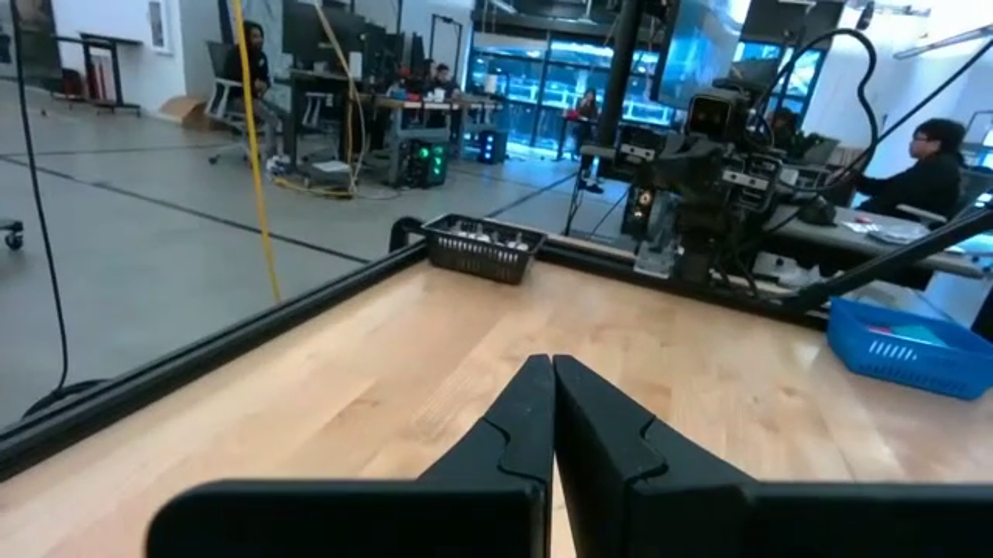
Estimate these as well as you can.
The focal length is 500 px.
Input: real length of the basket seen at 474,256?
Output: 0.146 m
